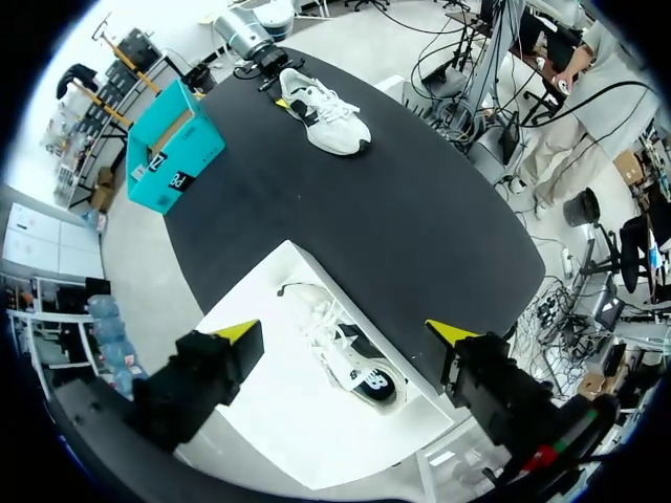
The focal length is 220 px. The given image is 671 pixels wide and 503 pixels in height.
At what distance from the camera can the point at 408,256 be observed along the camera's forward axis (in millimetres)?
406

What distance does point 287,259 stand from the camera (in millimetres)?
343

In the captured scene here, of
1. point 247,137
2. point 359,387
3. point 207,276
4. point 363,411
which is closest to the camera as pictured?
point 359,387

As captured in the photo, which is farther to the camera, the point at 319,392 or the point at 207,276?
the point at 207,276

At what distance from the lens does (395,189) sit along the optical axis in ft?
1.42

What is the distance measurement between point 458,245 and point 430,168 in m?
0.17

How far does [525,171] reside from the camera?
1013 millimetres

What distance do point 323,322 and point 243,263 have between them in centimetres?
23.0

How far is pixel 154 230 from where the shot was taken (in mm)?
1440

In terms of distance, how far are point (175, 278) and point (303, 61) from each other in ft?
5.47

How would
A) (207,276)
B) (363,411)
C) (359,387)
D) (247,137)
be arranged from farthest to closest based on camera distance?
(247,137)
(207,276)
(363,411)
(359,387)

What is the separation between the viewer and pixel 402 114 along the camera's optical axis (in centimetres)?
46.2

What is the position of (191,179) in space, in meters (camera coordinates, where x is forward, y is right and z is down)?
(0.497, -0.429, -0.183)

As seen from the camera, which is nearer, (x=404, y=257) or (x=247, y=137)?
(x=404, y=257)

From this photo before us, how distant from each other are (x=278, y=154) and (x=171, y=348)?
181.3cm

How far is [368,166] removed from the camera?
0.45 m

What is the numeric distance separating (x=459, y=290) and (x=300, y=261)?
312 millimetres

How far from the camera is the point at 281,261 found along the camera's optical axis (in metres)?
0.33

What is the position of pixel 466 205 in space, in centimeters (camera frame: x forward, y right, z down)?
(40.8, 25.7, -8.1)

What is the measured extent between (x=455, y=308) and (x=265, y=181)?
1.597 ft

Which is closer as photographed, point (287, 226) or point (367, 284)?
point (367, 284)

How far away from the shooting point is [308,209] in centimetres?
44.6

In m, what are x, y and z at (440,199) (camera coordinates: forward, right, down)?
(0.416, 0.200, -0.092)
